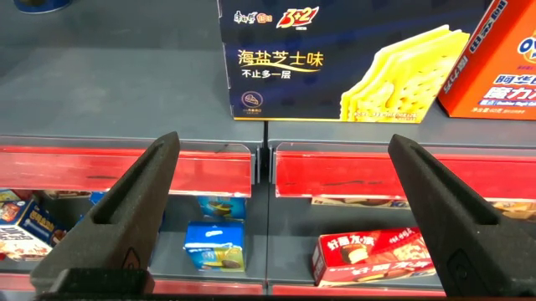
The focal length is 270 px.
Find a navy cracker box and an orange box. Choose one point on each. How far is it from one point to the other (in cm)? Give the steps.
Navy cracker box: at (333, 59), depth ≈ 18.6 cm
Orange box: at (488, 91), depth ≈ 20.7 cm
Offset in the image plane ≈ 12.6 cm
Depth offset = 20.7 - 18.6 = 2.1 cm
Distance = √(offset in the image plane² + depth offset²) = √(12.6² + 2.1²) = 12.8 cm
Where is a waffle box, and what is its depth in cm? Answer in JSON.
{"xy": [358, 257], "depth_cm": 43.6}
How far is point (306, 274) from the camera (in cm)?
51.6
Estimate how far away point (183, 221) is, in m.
0.580
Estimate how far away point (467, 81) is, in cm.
20.7
